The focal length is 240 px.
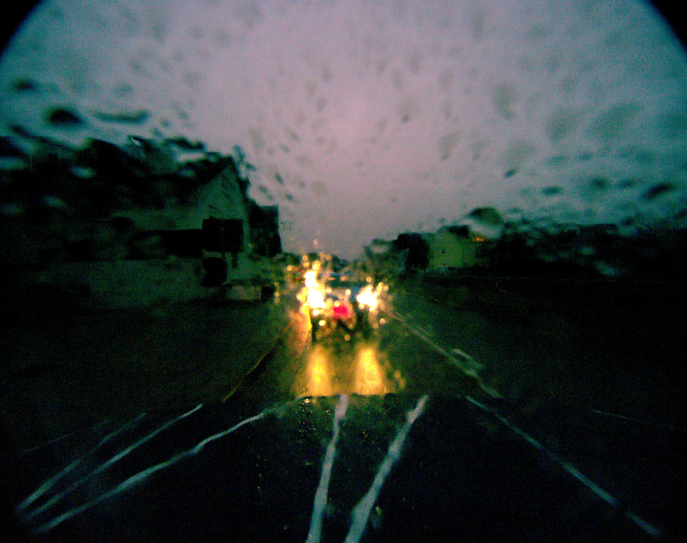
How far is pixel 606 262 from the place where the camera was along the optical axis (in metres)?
22.9

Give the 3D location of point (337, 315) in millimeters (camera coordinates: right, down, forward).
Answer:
(-180, 1062, 6183)

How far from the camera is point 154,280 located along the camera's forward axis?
433 inches

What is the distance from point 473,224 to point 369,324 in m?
40.7

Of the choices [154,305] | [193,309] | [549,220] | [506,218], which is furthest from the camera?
[506,218]

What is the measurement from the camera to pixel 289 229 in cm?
2343

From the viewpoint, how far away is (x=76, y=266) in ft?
34.7

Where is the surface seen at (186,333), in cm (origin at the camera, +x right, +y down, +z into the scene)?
(-442, 166, 674)

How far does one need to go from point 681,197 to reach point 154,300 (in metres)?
25.1

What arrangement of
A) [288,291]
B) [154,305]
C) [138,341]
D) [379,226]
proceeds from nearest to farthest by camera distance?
1. [138,341]
2. [154,305]
3. [288,291]
4. [379,226]

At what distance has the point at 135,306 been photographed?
35.9 ft

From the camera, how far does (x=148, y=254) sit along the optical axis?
35.8 feet

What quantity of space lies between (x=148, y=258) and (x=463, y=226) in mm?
45216

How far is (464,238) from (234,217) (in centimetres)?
3534

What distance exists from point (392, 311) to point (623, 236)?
66.2m

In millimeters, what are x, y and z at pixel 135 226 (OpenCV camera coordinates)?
(-12031, -2745, 13847)

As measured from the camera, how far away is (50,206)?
13491mm

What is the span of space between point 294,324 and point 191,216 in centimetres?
1081

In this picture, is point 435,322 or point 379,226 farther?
point 379,226

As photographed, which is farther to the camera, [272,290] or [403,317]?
[272,290]

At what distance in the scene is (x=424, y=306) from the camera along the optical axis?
35.8 feet

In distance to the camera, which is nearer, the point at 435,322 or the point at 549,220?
the point at 435,322

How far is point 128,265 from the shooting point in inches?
426
